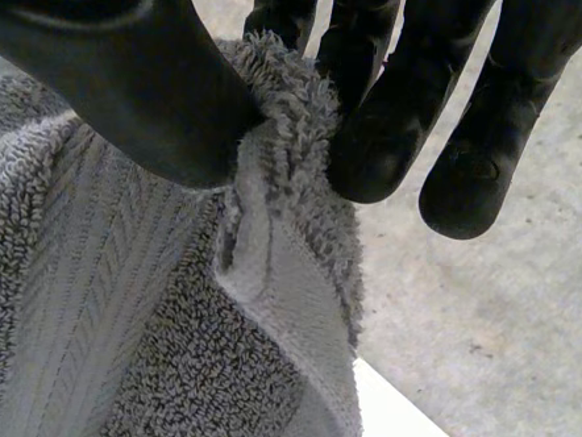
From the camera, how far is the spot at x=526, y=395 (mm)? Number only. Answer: 600
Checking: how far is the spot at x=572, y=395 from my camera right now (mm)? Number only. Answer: 583
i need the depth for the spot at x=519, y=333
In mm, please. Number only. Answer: 601
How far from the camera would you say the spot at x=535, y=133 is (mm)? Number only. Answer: 591
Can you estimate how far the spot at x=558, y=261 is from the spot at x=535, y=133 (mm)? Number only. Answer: 148
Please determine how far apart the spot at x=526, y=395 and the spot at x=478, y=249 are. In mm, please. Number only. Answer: 182
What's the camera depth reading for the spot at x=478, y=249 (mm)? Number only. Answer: 614
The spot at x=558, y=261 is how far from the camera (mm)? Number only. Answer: 585
